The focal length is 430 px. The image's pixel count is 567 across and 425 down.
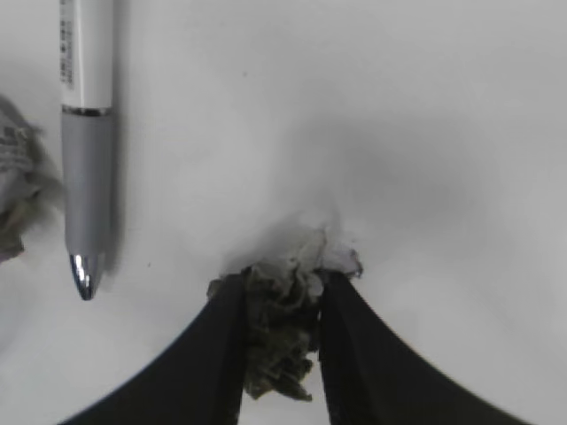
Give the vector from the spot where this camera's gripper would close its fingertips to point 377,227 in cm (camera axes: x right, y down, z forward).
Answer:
(2.8, -1.6, 0.4)

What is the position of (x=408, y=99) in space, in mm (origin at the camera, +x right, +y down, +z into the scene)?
(32, -25, 113)

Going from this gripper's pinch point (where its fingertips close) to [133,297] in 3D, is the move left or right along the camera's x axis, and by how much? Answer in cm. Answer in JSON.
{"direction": "left", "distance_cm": 4.6}

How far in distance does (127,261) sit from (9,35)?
6.7 cm

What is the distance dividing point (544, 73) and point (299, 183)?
0.068 metres

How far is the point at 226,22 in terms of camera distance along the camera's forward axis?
109 mm

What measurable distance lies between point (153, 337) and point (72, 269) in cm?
3.4

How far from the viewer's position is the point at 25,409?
15.0 cm

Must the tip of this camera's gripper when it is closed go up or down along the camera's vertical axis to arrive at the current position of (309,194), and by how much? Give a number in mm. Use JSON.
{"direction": "up", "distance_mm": 26}

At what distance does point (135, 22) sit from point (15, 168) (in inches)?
1.87

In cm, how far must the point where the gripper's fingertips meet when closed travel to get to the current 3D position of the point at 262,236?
1.6

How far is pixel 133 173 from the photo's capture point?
0.400 feet

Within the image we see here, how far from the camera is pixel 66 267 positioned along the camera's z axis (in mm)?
132

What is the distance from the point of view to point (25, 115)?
0.117 metres

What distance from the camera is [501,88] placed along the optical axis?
0.112 m

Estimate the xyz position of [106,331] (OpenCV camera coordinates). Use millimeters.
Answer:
(-57, 43, 139)

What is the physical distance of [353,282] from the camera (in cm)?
13.1

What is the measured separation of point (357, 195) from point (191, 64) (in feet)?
0.186

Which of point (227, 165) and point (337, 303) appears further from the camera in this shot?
point (227, 165)

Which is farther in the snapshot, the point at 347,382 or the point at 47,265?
the point at 47,265

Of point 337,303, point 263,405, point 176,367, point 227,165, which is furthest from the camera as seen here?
point 263,405

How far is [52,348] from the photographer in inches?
5.55

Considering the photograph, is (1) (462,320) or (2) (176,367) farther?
(1) (462,320)

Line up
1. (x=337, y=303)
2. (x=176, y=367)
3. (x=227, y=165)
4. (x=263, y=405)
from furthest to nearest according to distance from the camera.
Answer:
(x=263, y=405)
(x=227, y=165)
(x=337, y=303)
(x=176, y=367)

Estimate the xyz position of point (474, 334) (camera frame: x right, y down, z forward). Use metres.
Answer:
(0.058, 0.043, 0.136)

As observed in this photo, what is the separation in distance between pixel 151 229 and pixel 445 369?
0.335ft

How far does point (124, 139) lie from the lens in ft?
0.390
